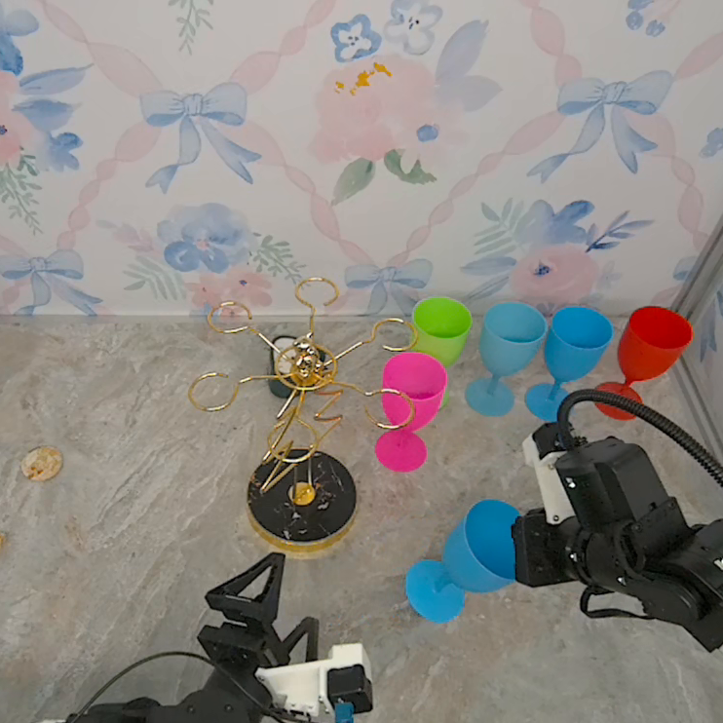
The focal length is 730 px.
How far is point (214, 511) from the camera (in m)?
1.006
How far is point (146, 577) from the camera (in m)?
0.948
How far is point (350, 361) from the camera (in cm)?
118.8
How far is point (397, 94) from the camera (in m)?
0.966
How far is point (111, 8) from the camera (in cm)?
88.6
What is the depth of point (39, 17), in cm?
88.8
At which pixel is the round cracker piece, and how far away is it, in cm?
(40, 464), 104.8 cm
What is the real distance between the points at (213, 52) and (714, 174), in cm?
73.4
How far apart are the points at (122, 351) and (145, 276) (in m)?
0.130
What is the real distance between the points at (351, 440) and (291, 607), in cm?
27.5
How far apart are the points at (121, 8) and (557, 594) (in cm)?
91.1
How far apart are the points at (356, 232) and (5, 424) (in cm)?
61.3
